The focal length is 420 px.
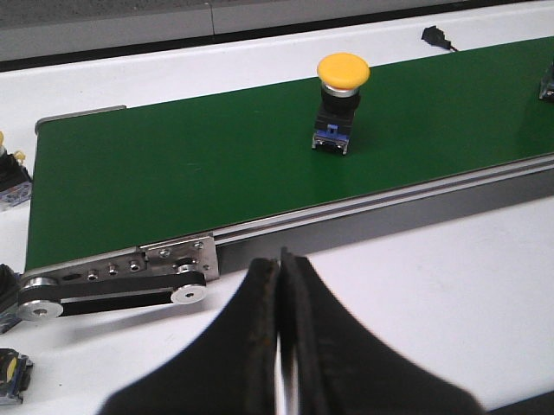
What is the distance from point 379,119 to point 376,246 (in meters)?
0.11

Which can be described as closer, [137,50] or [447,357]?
[447,357]

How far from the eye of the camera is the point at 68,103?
1.632 ft

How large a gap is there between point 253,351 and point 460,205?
1.255 ft

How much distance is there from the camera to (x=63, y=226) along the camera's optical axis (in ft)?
1.03

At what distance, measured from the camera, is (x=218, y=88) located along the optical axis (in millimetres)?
519

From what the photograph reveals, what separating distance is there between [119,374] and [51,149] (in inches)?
7.51

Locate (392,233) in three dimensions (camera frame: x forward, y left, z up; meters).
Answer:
(0.389, -0.105, -0.042)

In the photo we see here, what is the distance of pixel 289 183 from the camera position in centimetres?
33.7

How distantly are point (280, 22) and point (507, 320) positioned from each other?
0.45 metres

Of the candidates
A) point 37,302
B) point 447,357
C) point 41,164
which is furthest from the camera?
point 41,164

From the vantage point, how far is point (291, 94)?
40.3 centimetres

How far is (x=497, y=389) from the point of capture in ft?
1.02

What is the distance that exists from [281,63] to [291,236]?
0.855 ft

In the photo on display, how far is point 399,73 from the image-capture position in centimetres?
42.3

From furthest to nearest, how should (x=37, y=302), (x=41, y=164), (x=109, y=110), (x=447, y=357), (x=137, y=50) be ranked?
(x=137, y=50)
(x=109, y=110)
(x=41, y=164)
(x=447, y=357)
(x=37, y=302)

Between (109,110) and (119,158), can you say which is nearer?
(119,158)

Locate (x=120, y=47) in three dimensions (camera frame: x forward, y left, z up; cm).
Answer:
(55.9, 20.5, 18.5)

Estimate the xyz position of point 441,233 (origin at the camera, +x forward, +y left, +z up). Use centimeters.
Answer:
(39.0, -15.0, -4.1)

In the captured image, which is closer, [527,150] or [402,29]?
[527,150]

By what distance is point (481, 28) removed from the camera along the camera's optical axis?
602 millimetres

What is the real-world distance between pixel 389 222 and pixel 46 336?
0.30 m

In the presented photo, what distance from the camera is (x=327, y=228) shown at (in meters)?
0.39
